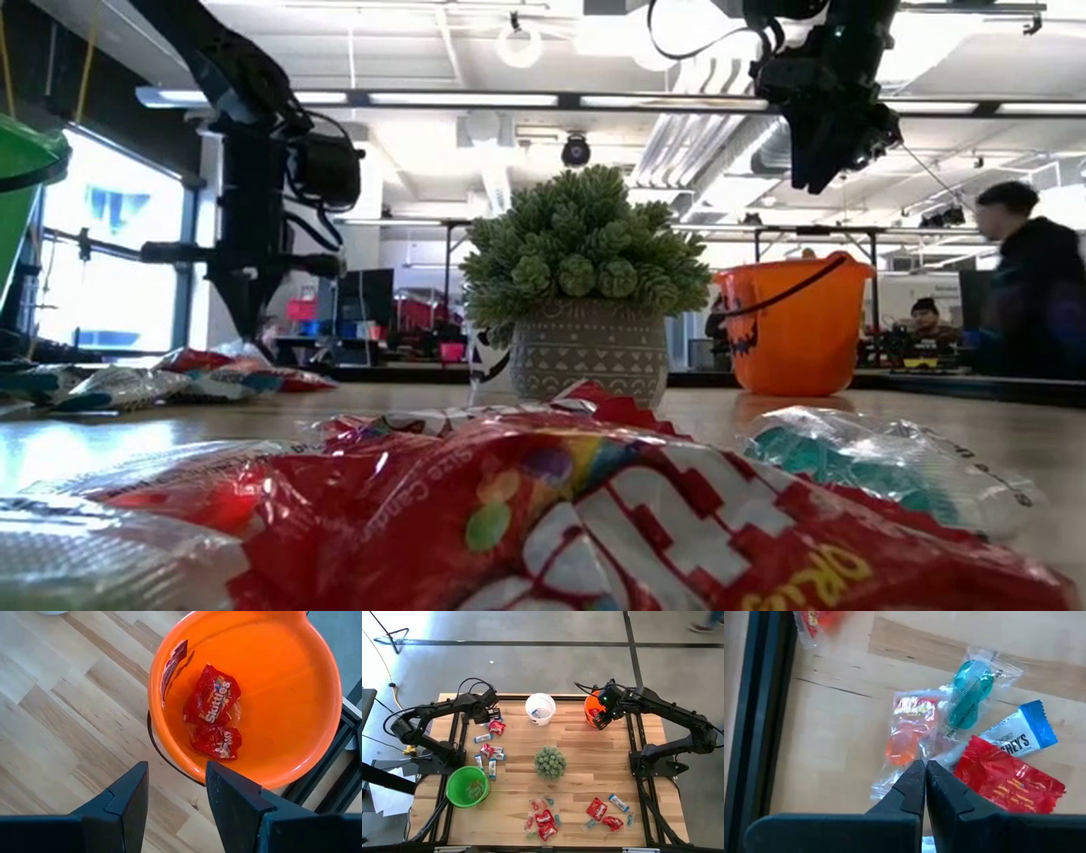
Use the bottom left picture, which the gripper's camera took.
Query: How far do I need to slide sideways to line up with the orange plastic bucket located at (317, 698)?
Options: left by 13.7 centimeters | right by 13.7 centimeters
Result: right by 13.7 centimeters
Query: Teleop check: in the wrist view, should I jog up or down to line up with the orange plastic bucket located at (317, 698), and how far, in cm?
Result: Up by 1.4 centimeters.
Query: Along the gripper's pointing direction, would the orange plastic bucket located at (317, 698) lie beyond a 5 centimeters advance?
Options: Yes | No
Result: Yes
